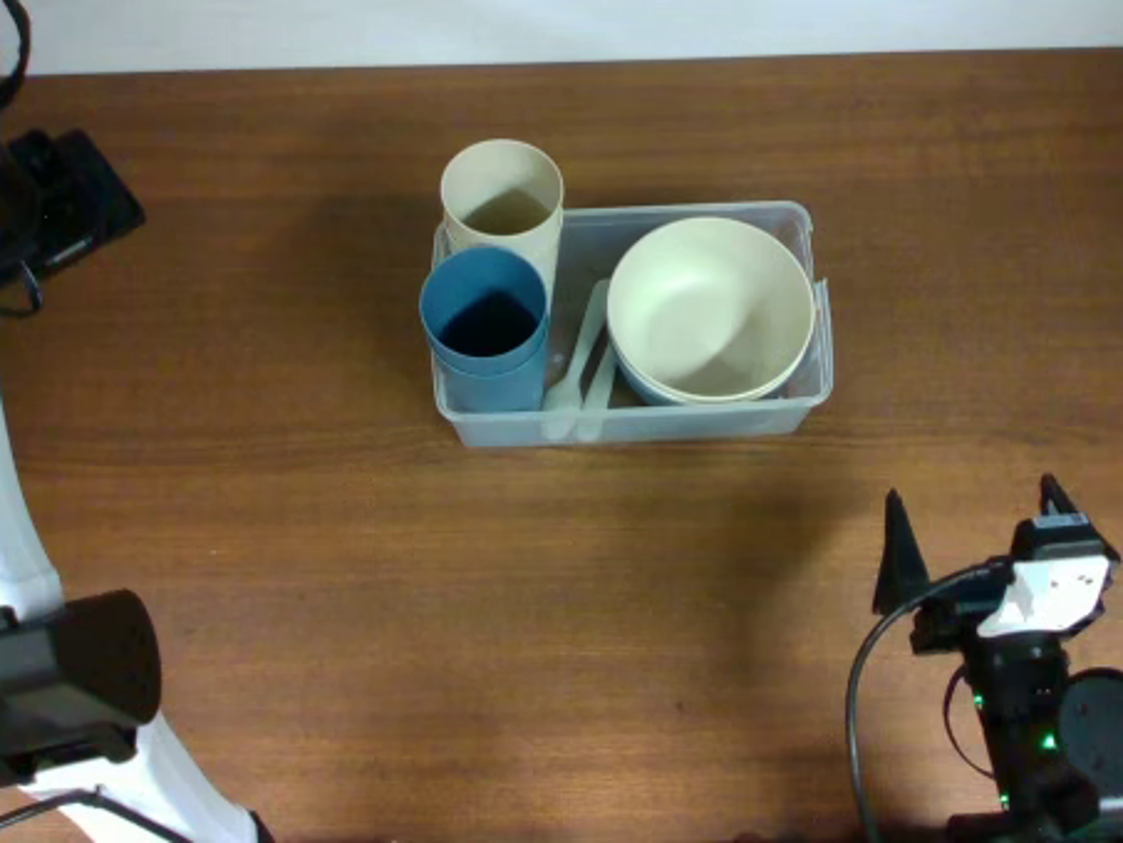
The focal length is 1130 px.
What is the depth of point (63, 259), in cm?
62.8
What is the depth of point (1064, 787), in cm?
59.5
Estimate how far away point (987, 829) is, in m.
0.700
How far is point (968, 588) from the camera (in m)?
0.677
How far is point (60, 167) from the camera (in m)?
0.621
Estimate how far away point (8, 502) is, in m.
0.457
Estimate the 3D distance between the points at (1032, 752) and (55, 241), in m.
0.595
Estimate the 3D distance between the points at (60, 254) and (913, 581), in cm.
52.4
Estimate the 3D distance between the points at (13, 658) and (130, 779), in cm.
14.1
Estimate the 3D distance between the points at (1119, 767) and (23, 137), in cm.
66.1
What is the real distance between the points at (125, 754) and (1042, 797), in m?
0.481
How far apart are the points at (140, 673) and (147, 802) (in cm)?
9.2
